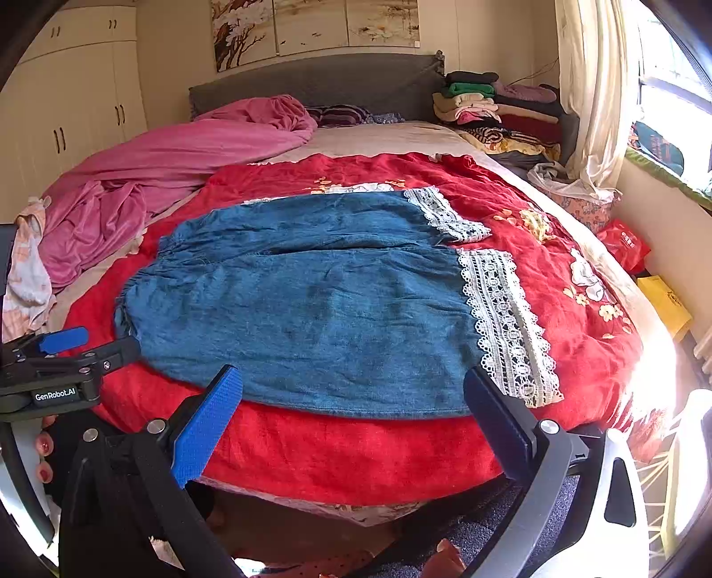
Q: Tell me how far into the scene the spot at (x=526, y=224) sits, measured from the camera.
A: Depth: 38 centimetres.
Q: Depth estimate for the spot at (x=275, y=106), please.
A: About 112 centimetres from the camera.
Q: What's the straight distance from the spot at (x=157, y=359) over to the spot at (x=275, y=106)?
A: 138 centimetres or so.
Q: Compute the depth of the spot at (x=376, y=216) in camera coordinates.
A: Looks like 41 centimetres.
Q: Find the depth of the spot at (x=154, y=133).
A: The depth is 57 centimetres.
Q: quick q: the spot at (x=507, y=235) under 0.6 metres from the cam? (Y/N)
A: Y.
